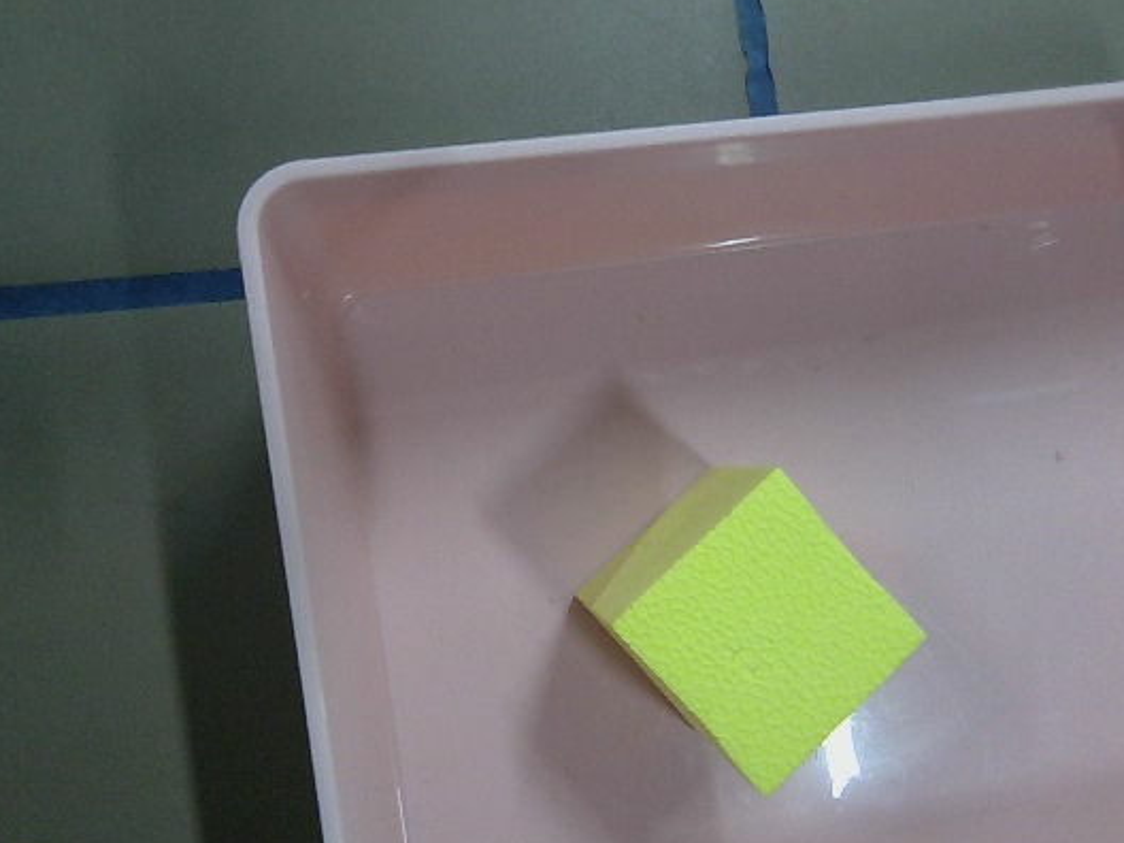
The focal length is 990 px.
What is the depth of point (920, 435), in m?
0.33
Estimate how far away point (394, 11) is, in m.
0.32
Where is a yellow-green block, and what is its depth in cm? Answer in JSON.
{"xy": [739, 601], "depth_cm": 25.7}
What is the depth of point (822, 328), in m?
0.33
